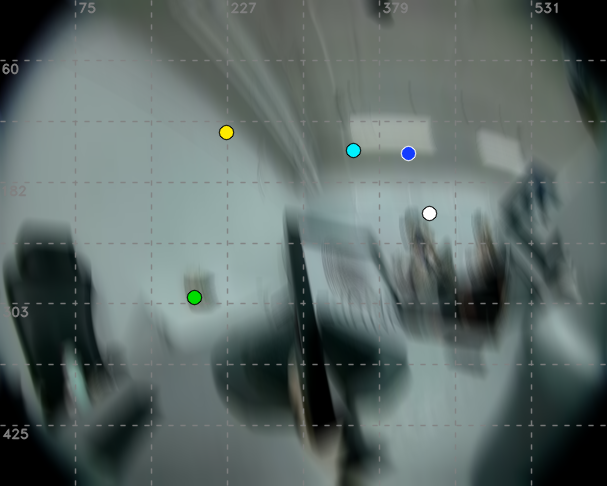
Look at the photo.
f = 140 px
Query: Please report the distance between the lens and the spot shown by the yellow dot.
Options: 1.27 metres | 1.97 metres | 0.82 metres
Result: 1.27 metres
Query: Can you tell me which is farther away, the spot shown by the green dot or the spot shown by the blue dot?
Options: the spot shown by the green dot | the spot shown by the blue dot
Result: the spot shown by the blue dot
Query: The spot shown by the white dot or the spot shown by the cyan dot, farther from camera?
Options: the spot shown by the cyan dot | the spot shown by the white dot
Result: the spot shown by the cyan dot
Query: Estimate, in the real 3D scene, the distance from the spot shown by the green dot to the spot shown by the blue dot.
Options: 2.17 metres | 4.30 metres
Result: 4.30 metres
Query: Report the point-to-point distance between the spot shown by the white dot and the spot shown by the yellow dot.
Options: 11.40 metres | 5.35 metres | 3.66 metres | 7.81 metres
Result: 3.66 metres
